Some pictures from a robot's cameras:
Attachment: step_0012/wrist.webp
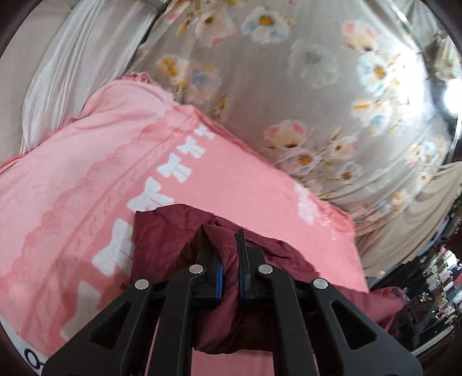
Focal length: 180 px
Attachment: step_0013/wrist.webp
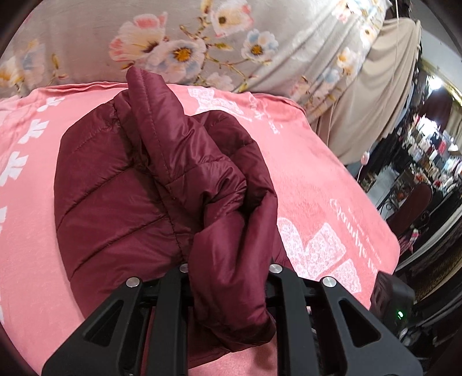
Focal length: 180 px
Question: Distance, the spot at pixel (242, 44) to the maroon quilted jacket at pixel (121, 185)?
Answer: approx. 68cm

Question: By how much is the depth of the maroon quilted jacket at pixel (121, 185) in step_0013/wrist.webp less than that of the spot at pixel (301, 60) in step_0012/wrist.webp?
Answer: 36cm

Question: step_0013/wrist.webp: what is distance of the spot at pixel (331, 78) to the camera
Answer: approx. 65cm

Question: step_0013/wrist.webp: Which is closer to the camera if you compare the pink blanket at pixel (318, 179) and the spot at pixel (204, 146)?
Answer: the spot at pixel (204, 146)

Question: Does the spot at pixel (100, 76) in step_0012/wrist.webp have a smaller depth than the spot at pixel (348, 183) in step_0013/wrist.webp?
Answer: yes

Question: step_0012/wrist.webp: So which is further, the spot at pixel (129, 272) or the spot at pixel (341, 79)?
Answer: the spot at pixel (341, 79)

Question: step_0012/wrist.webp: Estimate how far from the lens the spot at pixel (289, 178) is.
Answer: approx. 89cm

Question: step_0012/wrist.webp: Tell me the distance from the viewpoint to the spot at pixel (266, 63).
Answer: approx. 52cm

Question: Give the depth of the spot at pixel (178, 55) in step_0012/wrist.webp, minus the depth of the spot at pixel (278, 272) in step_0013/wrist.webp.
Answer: 45cm

